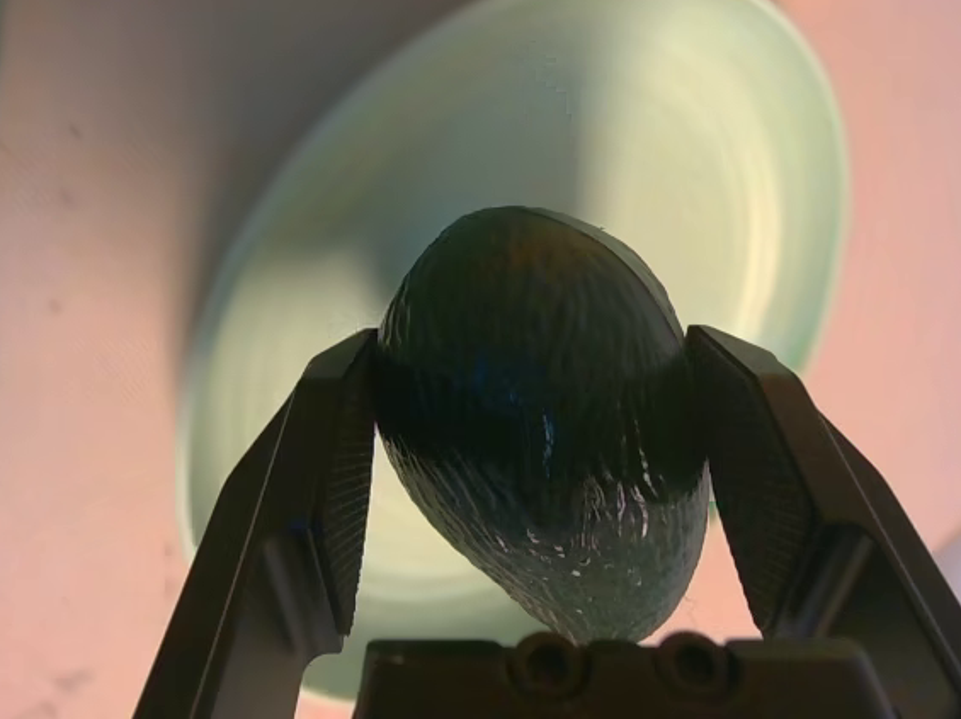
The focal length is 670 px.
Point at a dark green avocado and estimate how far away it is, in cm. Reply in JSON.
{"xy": [531, 371], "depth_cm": 9.8}
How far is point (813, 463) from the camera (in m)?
0.09
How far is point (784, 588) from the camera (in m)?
0.09
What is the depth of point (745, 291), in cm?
20.4
